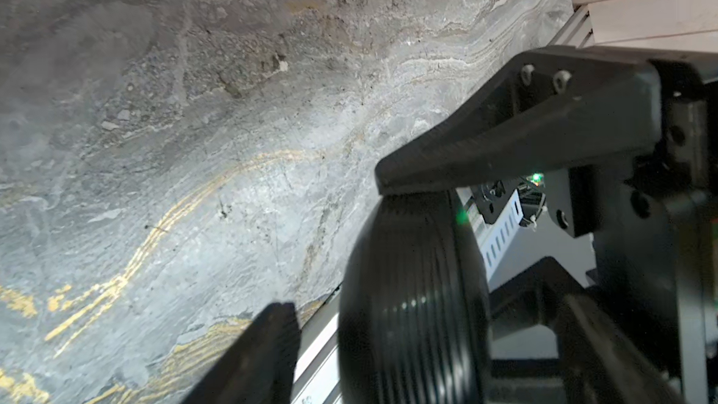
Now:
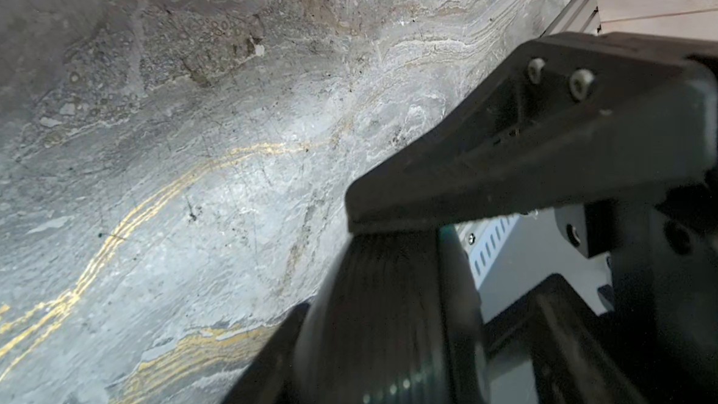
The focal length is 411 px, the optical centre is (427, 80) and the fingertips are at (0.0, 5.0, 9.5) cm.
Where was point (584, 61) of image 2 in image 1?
[564, 64]
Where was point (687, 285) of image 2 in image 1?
[649, 244]
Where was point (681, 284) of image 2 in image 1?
[644, 243]
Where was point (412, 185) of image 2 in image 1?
[429, 158]
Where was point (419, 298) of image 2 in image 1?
[439, 238]
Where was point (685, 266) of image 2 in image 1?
[647, 228]
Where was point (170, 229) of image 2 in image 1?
[204, 224]
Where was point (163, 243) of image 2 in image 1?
[198, 236]
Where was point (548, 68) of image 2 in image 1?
[536, 72]
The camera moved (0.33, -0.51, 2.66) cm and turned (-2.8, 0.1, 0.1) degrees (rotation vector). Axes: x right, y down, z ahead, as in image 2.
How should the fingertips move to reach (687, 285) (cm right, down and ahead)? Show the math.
Match in image 1: (649, 244)
Lens distortion: small
Without the rotation = (649, 244) rotated by (2.8, -0.1, -0.1) degrees = (644, 221)
Shift in y = 221 - 285 = -64 px
Pixels from centre = 221 - 80 = 141 px
Depth = (focal length · move down - pixels from centre · move ahead) / shift = (411 · (-0.51) - 141 · 2.66) / (-64) = (-209.61 - 375.06) / (-64) = -584.67 / (-64) = 9.1 cm
Right of the camera ≈ 5.8 cm
Down from the camera ≈ 4.3 cm
Offset = (right, down, depth) - fingertips = (5.8, 4.3, 9.1) - (0.0, 5.0, 9.5) = (5.8, -0.7, -0.4) cm
Between the fingers? no
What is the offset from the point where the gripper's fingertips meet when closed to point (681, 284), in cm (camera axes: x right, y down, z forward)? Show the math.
Match in image 1: (644, 243)
Lens distortion: small
Without the rotation = (644, 243) rotated by (2.8, -0.1, -0.1) degrees = (639, 220)
Shift in y = 220 - 284 = -64 px
Pixels from centre = 220 - 80 = 140 px
Depth = (focal length · move down - pixels from centre · move ahead) / shift = (411 · (-0.51) - 140 · 2.66) / (-64) = (-209.61 - 372.4) / (-64) = -582.01 / (-64) = 9.1 cm
Right of the camera ≈ 5.6 cm
Down from the camera ≈ 4.2 cm
Offset = (right, down, depth) - fingertips = (5.6, 4.2, 9.1) - (0.0, 5.0, 9.5) = (5.6, -0.8, -0.4) cm
Between the fingers? no
